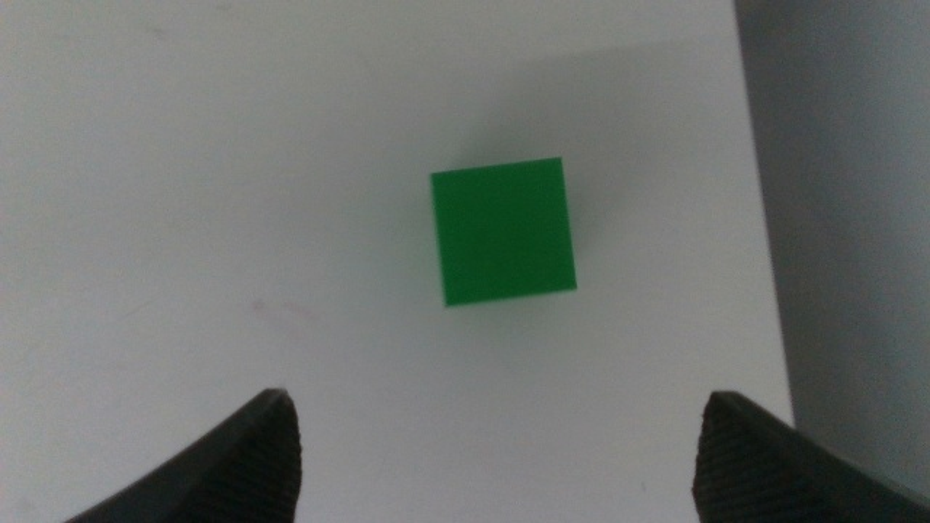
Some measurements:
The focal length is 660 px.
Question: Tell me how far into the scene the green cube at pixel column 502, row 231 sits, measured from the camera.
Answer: Its depth is about 23.8 cm.

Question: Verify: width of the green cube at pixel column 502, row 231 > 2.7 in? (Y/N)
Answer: N.

